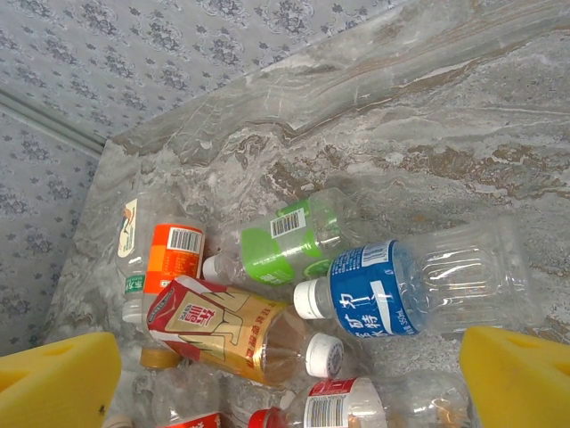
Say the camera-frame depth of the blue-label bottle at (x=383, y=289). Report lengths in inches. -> 9 inches
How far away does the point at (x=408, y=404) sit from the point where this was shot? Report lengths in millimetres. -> 242 millimetres
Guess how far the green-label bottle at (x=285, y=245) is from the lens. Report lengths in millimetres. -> 282 millimetres
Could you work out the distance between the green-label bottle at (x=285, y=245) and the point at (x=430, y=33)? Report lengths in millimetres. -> 261 millimetres
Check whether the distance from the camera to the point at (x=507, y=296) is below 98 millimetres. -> No
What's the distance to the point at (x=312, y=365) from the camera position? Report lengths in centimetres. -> 25 centimetres
